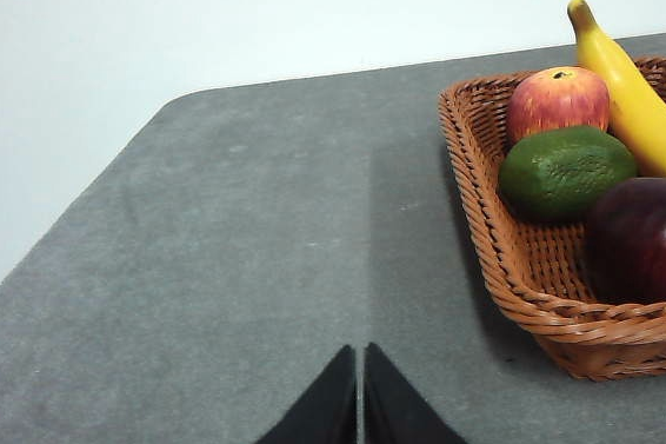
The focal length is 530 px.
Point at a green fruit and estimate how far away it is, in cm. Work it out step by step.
Pixel: (557, 171)
Endpoints: (511, 210), (608, 134)
Apparent size = √((608 − 511)² + (210 − 134)²) = 123 px
Actual size ≈ 7.2 cm
Depth = focal length × actual size / apparent size = 530 × 7.2 / 123 = 31.0 cm
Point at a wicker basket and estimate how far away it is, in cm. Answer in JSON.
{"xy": [599, 342], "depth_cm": 19.7}
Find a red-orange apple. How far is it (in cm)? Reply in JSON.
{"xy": [561, 95], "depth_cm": 35.4}
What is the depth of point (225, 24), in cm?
67.8
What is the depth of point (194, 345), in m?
0.302
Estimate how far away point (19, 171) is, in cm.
77.5
